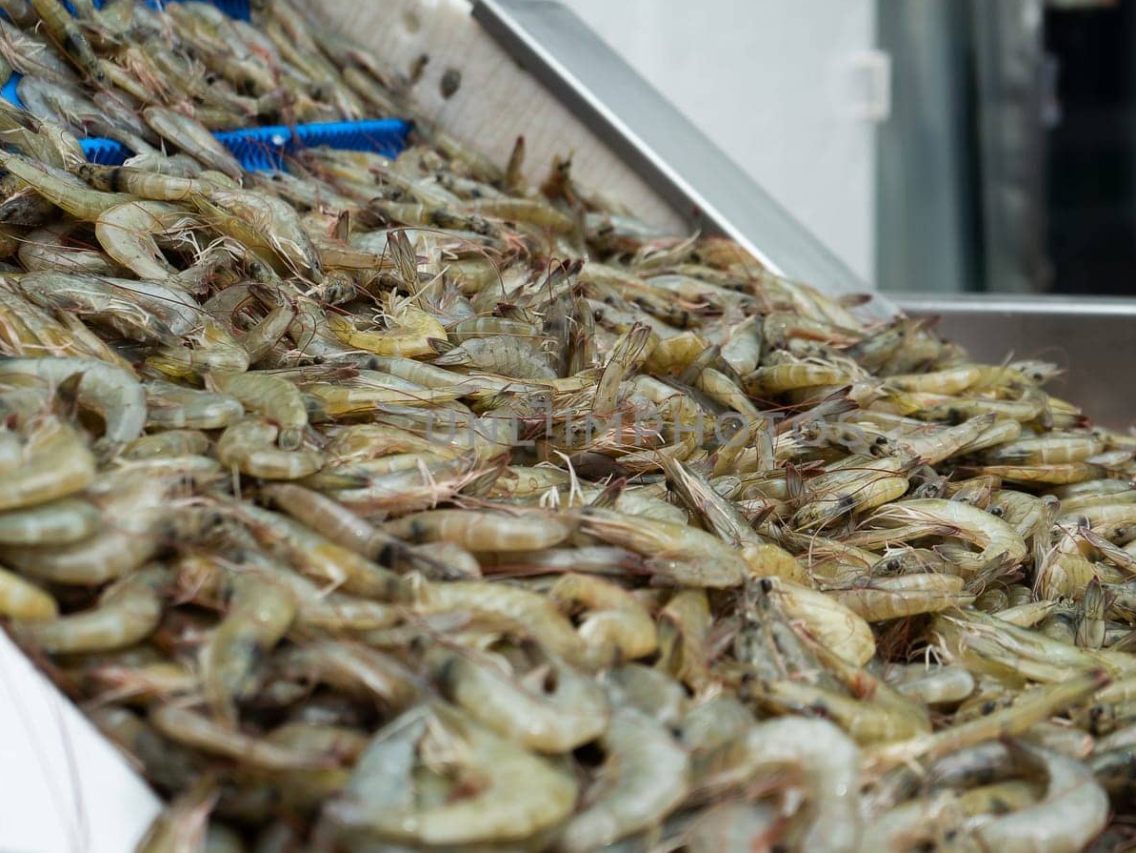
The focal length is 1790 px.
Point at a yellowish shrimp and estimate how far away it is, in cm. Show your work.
Position in the image: (484, 810)
Opposite edges: (331, 817), (572, 777)
Size in pixels = sqrt((572 - 331)^2 + (817 - 777)^2) = 244 px
Actual size ≈ 9.5 cm
Distance from the camera = focal length * actual size / size in pixels = 1790 * 9.5 / 244 = 69.7 cm
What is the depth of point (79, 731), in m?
0.720
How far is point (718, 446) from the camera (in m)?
1.006
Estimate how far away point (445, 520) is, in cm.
82.1
